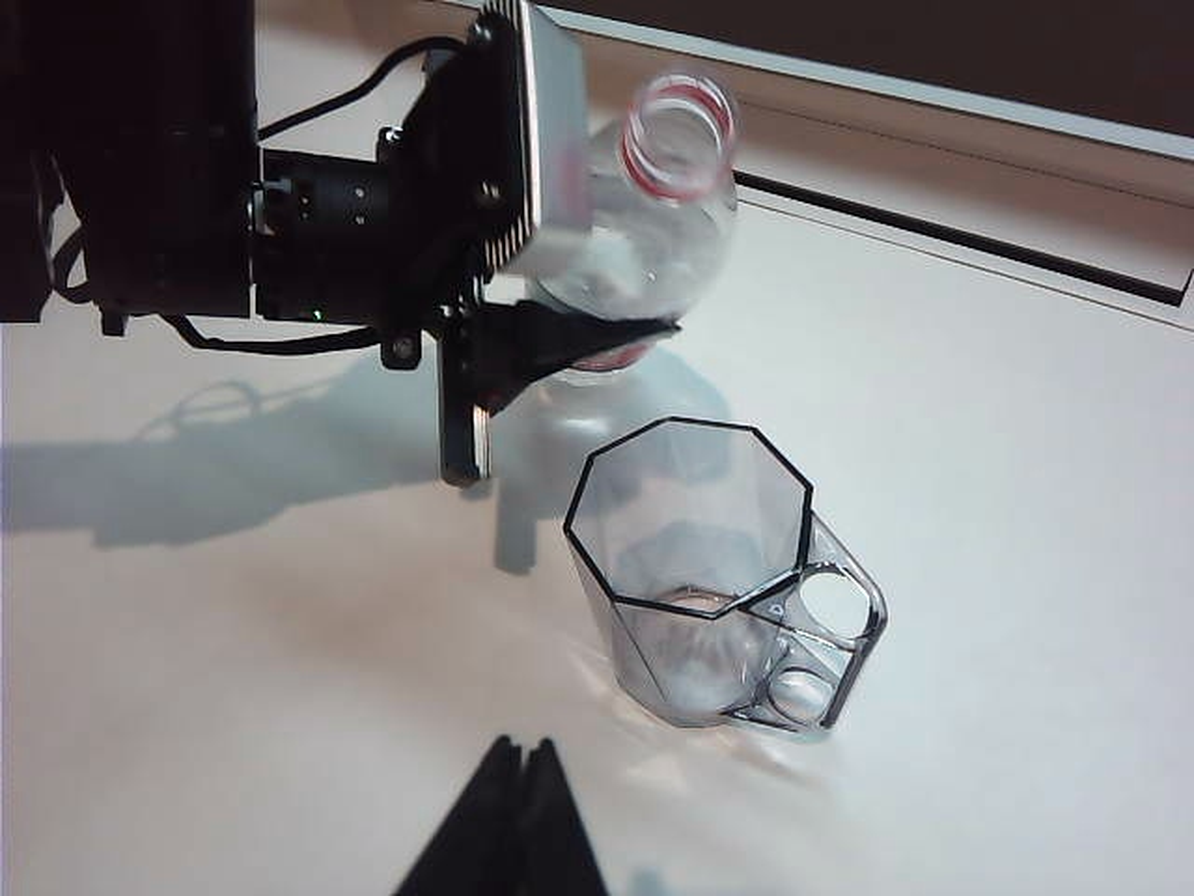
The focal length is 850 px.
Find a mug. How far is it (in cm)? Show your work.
Pixel: (702, 549)
Endpoints: (620, 439), (812, 733)
Apparent size = sqrt((812 - 620)**2 + (733 - 439)**2) = 351 px
Real size ~ 13.1 cm
Depth = focal length * real size / apparent size = 850 * 13.1 / 351 = 31.7 cm
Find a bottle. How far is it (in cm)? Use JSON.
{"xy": [661, 182], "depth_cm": 25.3}
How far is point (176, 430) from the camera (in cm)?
46.9
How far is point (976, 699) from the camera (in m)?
0.332
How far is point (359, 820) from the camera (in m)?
0.324
